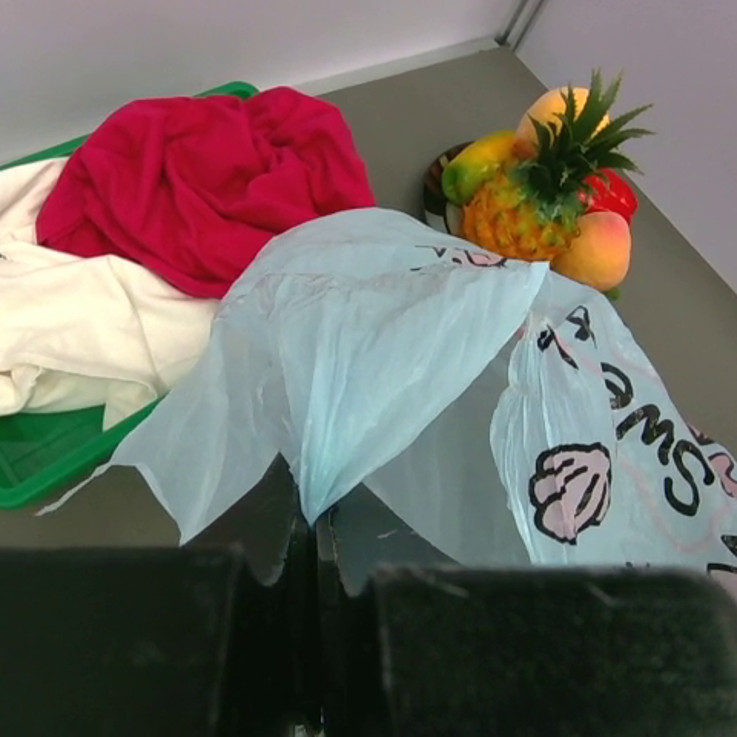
approx. length of the red garment near 185,183: 10.4 in
the green tray depth from viewpoint: 17.0 in
depth of the red garment near 185,183: 19.5 in
the white garment near 23,326 to the green tray near 17,459 straight line: 3.9 in
